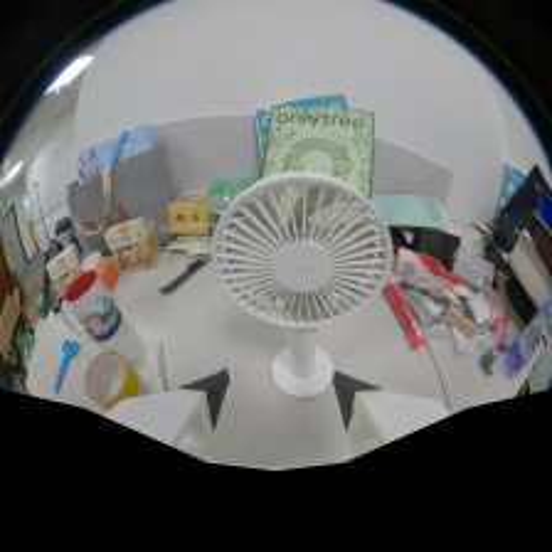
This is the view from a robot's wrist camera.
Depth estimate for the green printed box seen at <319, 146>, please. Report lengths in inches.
13.2 in
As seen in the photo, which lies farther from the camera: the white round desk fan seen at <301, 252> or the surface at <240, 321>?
the surface at <240, 321>
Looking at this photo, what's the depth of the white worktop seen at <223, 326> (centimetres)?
29.3 cm
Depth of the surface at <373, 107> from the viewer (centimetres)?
35.5 cm
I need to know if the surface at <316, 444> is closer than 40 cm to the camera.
yes
